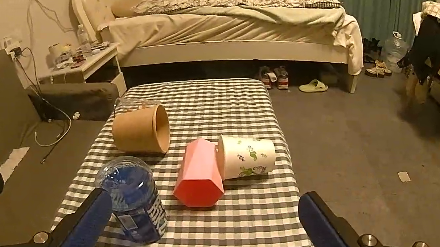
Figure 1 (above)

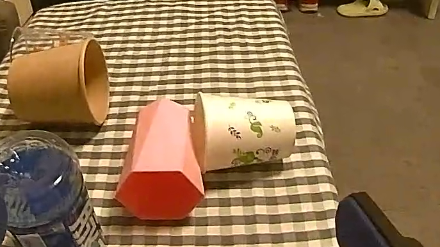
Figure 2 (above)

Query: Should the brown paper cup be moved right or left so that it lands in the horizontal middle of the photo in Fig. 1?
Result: right
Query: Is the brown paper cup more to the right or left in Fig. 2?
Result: left
